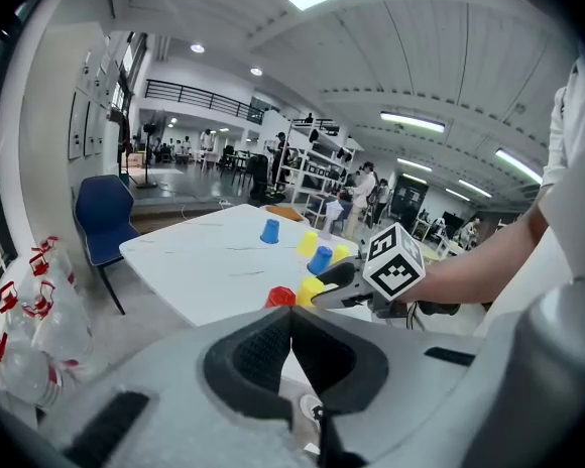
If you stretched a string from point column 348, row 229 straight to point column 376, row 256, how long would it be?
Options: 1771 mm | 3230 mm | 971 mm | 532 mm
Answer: 3230 mm
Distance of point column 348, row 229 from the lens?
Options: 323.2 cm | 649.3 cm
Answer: 323.2 cm
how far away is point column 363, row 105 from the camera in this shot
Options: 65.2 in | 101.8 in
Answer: 101.8 in
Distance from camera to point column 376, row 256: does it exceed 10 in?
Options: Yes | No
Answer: No
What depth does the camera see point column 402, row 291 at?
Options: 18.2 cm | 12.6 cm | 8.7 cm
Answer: 18.2 cm
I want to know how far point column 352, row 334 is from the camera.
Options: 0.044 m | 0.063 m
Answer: 0.063 m
